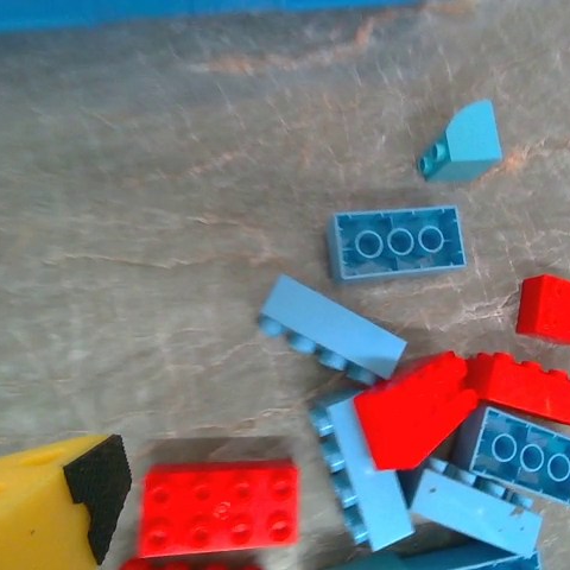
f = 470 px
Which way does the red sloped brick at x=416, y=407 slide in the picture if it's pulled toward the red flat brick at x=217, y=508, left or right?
Left
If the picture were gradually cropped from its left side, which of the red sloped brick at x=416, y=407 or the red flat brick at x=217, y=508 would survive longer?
The red sloped brick
